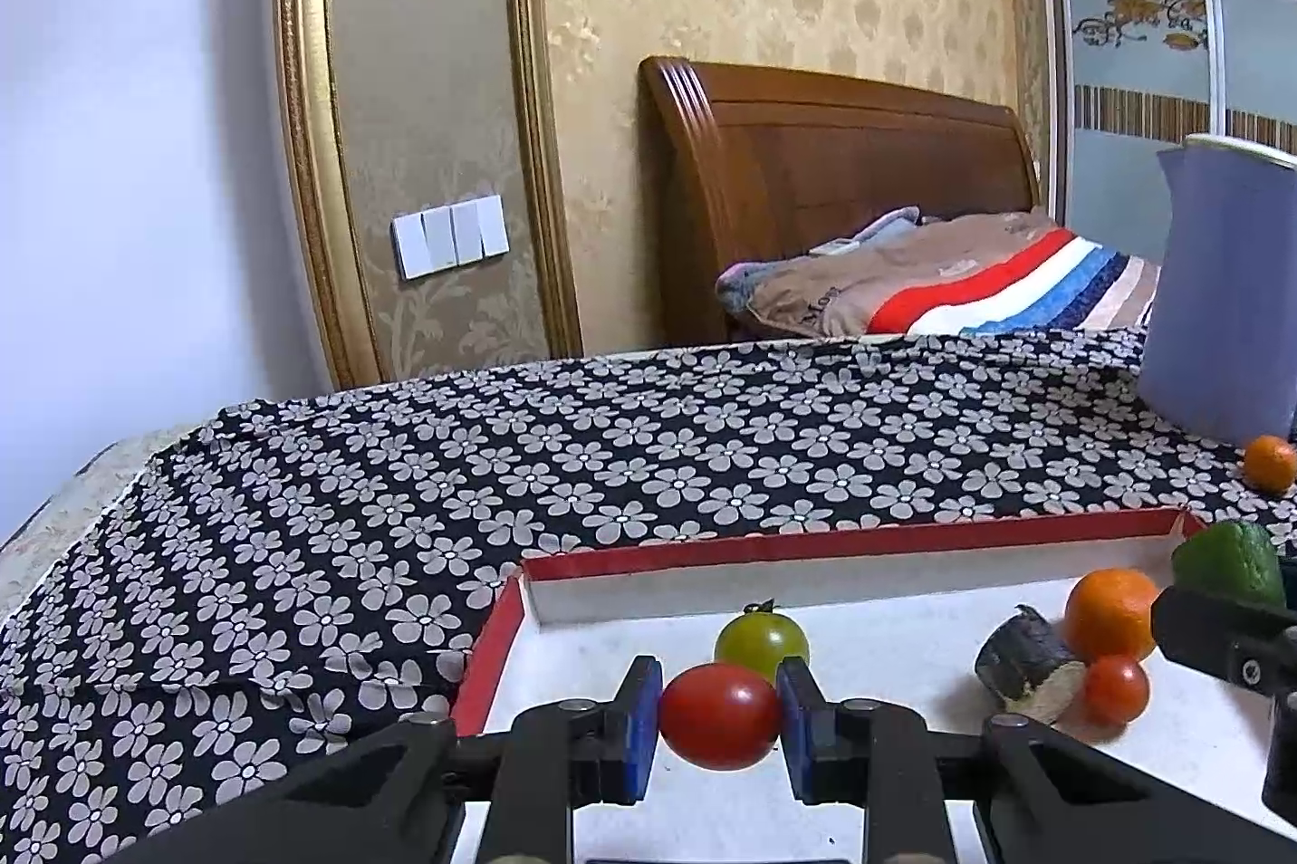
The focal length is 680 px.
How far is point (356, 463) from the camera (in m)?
0.45
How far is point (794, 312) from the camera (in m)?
1.03
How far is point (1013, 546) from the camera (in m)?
0.28
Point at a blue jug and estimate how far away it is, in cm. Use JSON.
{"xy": [1230, 367], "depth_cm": 39.4}
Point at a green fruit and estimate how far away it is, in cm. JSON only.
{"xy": [1230, 559], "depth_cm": 12.7}
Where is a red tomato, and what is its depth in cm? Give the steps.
Location: (716, 710)
Endpoints: (719, 663), (719, 769)
Span in the image = 769 − 663 = 106 px
Actual span ≈ 2.2 cm
Depth = focal length × actual span ÷ span in the image = 680 × 2.2 ÷ 106 = 14.1 cm
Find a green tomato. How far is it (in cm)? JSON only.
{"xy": [757, 637], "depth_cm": 23.5}
